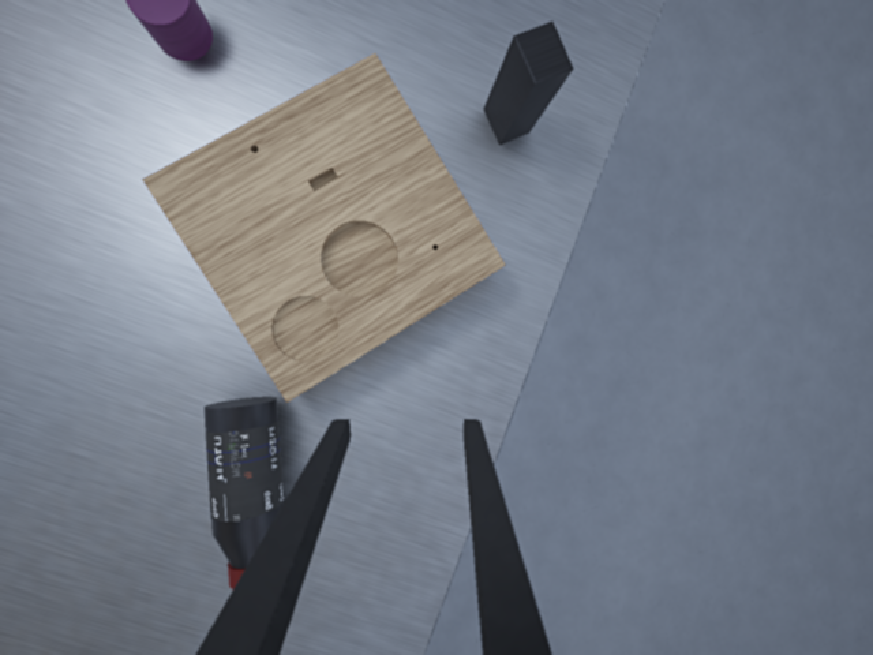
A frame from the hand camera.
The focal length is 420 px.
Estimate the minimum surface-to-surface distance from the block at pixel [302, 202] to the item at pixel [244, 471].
Approximately 0.9 centimeters
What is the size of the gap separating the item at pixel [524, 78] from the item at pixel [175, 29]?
Approximately 20.5 centimeters
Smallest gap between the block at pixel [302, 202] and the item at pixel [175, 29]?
Approximately 7.8 centimeters
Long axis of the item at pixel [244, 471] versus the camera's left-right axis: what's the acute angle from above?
Approximately 86 deg
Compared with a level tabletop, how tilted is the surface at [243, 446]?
Approximately 17 deg
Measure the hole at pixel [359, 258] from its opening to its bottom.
Approximately 0.8 centimeters
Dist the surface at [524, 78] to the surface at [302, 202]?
Approximately 16.0 centimeters
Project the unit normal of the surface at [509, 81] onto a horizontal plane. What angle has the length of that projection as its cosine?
Approximately 0 deg
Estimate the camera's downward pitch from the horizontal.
Approximately 83 deg
